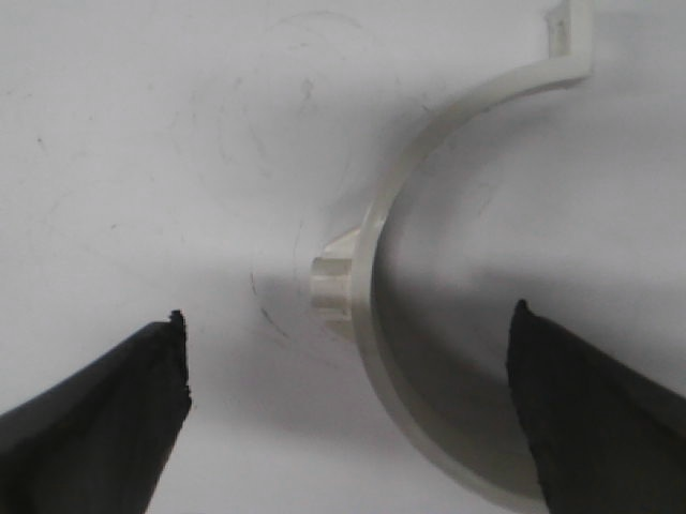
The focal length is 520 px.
Q: Estimate depth: the surface at <202, 486>. Answer in centimeters. Answer in JSON.
A: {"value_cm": 17.4}
Q: How far away does the surface at <109, 229> sit from the point where this was shot? Answer in centimeters. Answer in JSON.
A: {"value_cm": 17.0}
Q: Estimate how far from the lens the surface at <421, 81> is. Answer in centimeters. Answer in JSON.
A: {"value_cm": 15.5}
